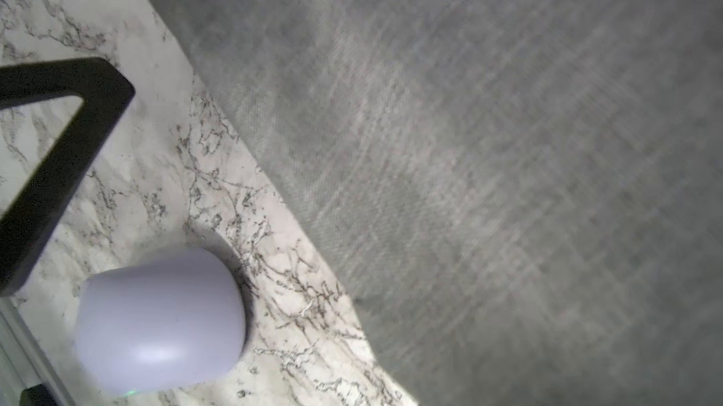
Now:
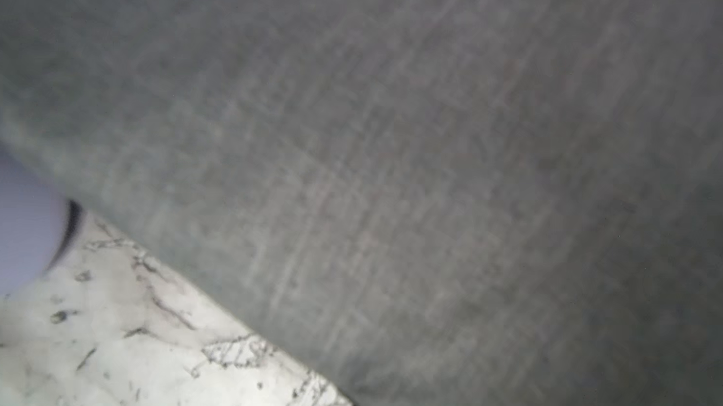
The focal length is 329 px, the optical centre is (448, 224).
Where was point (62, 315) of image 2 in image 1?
[243, 393]
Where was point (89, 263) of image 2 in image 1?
[256, 361]
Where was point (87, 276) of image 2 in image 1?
[255, 370]
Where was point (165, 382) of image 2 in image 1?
out of view
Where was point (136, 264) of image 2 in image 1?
[282, 369]
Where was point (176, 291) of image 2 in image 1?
[306, 393]
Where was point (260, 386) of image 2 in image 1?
out of view
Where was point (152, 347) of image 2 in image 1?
out of view
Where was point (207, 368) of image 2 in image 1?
out of view
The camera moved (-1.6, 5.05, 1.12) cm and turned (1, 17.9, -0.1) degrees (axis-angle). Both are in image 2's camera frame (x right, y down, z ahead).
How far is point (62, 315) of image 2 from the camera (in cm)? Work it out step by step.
In image 1: (243, 393)
Lens distortion: small, but non-square pixels can throw off triangulation
Depth by eye ~ 10.8 cm
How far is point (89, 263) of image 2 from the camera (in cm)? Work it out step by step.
In image 1: (256, 361)
Lens distortion: small, but non-square pixels can throw off triangulation
Depth by eye ~ 10.6 cm
